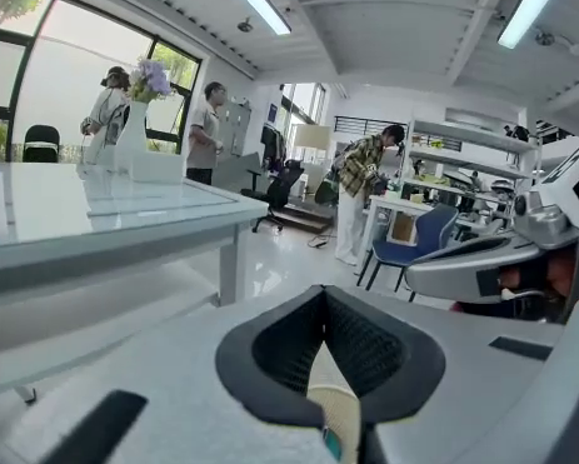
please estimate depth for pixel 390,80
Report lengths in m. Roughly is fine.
2.1 m
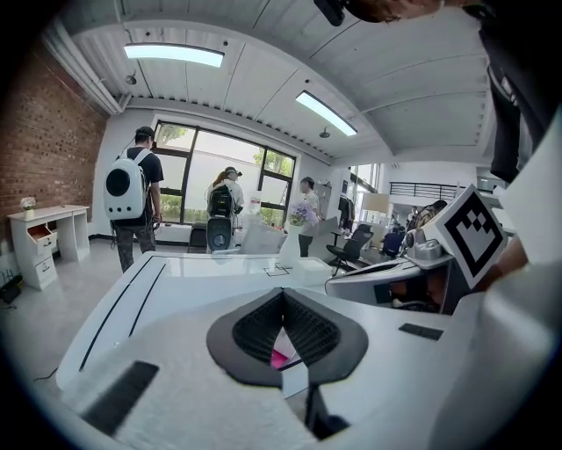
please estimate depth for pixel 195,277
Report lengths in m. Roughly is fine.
0.4 m
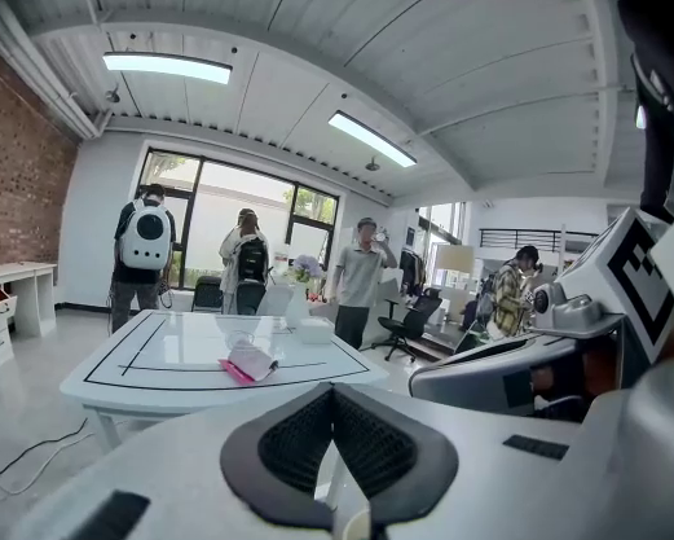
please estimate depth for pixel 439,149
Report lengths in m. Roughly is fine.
2.1 m
